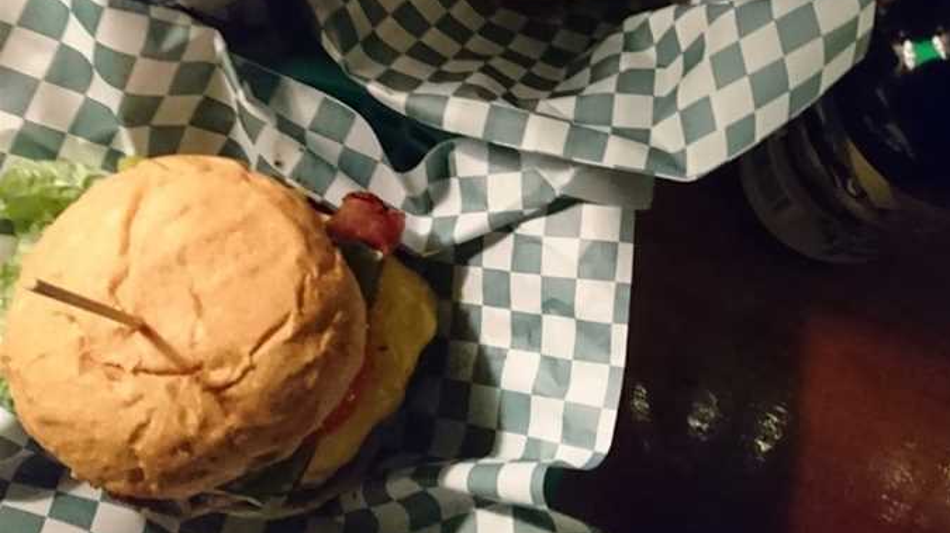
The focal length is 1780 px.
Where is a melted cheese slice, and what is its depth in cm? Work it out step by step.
Pixel: (384, 364)
Edge pixels: (317, 483), (418, 277)
Size in the image = √((418 - 317)² + (483 - 277)²) = 229 px
Physical size ≈ 6.9 cm
Distance from the camera = focal length × physical size / size in the image = 1780 × 6.9 / 229 = 53.6 cm
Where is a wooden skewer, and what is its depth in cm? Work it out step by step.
Pixel: (111, 315)
Edge pixels: (35, 280), (189, 364)
Size in the image = √((189 - 35)² + (364 - 280)²) = 175 px
Physical size ≈ 4.7 cm
Distance from the camera = focal length × physical size / size in the image = 1780 × 4.7 / 175 = 47.8 cm
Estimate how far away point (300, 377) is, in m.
0.49
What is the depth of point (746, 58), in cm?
54.2
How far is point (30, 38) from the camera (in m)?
0.53
